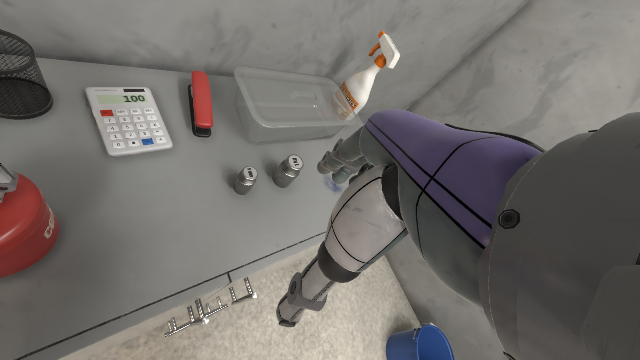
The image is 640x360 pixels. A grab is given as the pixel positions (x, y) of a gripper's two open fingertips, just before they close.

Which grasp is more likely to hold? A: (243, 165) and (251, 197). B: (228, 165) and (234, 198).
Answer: A

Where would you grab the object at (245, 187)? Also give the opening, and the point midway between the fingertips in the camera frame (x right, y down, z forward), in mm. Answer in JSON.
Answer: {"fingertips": [[232, 173], [258, 188]], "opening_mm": 58, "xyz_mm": [-152, 2, 499]}

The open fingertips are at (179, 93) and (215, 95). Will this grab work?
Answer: Yes

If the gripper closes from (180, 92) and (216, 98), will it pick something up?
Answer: Yes

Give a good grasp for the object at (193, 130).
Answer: [[185, 100], [213, 104]]

